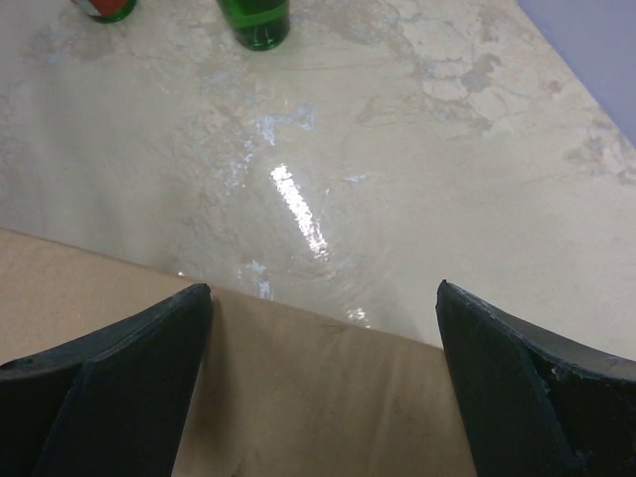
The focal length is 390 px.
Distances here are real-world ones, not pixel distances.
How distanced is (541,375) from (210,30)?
0.443 metres

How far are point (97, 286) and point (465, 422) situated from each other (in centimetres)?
14.3

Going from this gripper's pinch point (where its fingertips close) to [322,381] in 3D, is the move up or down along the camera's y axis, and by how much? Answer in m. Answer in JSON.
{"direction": "down", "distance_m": 0.033}

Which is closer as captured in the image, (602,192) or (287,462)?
(287,462)

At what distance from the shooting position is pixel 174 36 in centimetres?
40.6

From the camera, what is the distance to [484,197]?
34.8 cm

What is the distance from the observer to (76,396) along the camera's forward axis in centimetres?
6.8

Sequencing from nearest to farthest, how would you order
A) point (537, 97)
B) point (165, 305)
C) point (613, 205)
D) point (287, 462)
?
1. point (165, 305)
2. point (287, 462)
3. point (613, 205)
4. point (537, 97)

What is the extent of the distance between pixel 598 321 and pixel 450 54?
0.279m

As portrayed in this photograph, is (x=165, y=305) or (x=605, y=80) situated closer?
(x=165, y=305)

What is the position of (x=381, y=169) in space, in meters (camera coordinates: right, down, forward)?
(0.051, -0.069, 0.360)

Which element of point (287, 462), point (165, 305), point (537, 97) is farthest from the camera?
point (537, 97)

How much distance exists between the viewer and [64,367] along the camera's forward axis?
7.0cm

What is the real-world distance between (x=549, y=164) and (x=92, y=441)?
388 mm

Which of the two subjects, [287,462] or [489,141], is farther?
[489,141]

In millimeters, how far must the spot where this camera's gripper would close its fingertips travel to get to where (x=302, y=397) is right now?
39

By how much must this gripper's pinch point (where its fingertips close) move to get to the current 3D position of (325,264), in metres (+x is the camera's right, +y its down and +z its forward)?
(0.001, 0.000, 0.194)

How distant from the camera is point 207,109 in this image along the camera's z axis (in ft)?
1.261

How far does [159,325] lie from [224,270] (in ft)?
0.818

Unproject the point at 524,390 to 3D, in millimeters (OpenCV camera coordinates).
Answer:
(44, 32, 86)

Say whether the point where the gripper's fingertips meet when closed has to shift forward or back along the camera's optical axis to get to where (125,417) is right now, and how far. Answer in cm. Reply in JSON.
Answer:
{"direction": "back", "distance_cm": 6.4}

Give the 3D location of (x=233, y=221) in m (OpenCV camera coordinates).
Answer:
(-0.085, -0.021, 0.357)

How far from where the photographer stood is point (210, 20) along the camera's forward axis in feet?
1.338

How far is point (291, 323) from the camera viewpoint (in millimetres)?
151

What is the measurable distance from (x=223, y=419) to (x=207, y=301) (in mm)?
43

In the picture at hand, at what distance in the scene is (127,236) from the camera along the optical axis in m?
0.361

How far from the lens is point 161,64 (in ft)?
1.311
